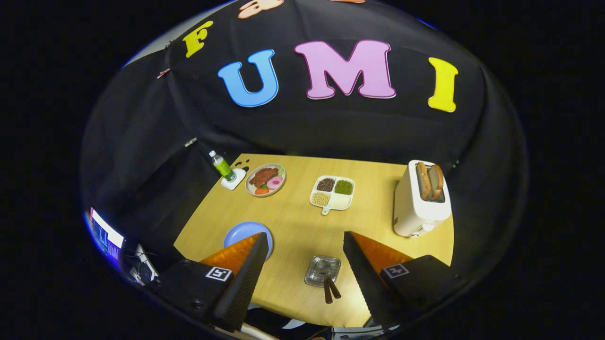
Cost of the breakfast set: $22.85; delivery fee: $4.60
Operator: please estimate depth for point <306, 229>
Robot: 0.50 metres or so.
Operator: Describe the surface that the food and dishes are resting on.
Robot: They are resting on a light wooden table.
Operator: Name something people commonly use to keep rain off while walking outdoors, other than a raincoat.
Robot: An umbrella
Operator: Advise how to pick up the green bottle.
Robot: Grip its body gently and keep it upright.
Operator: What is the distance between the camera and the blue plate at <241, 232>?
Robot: About 0.52 metres from the camera.
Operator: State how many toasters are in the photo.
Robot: There is one toaster.
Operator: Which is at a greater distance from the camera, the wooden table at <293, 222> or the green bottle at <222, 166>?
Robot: The green bottle is further.
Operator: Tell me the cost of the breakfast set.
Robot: The breakfast set costs $22.85.
